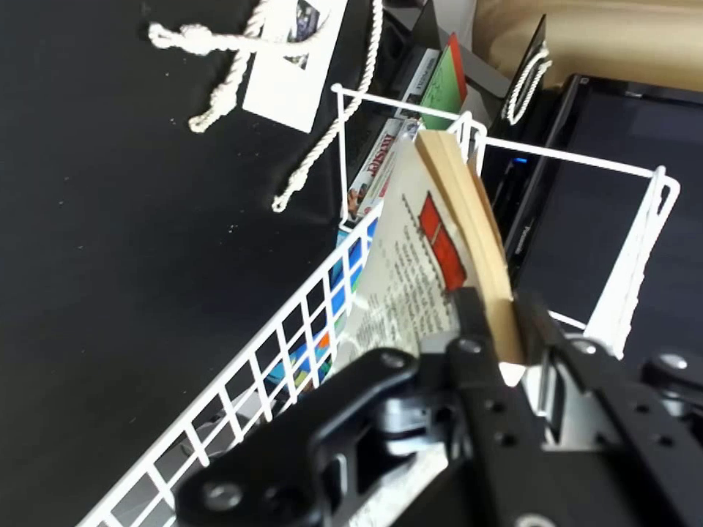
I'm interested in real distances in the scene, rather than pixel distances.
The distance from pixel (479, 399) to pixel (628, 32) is 160.6 centimetres.
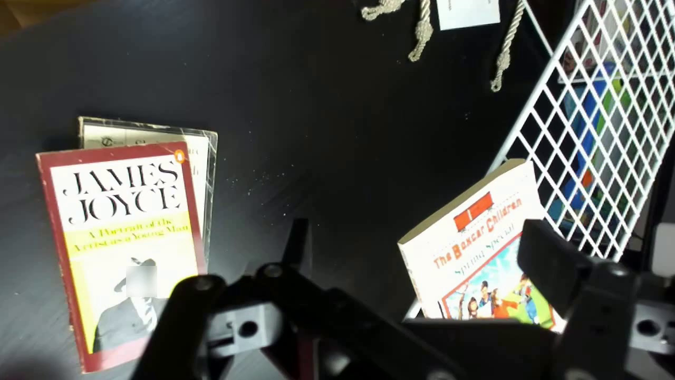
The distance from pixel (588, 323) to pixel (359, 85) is 40.7 centimetres.
